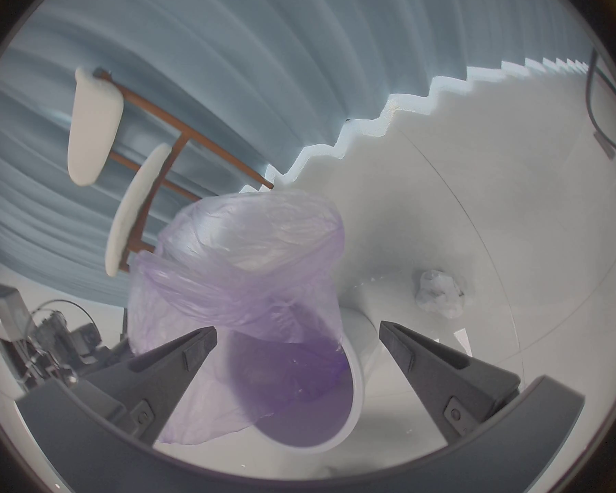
Work out how far the surface at column 287, row 137 is from the camera's viewpoint. (Unit: inches)
23.0 inches
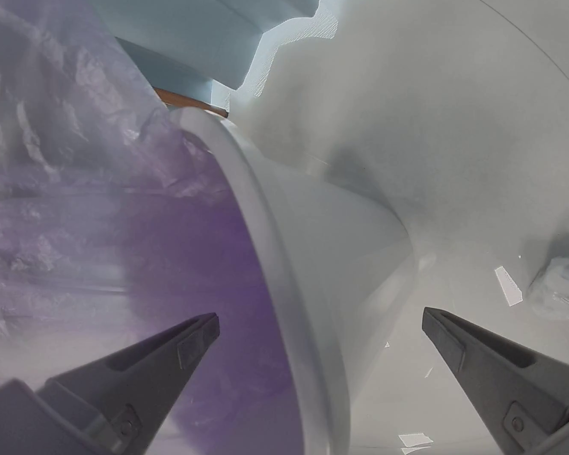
Work out how far the surface at column 442, row 118 is from the camera's viewpoint. (Unit: inches)
7.9 inches
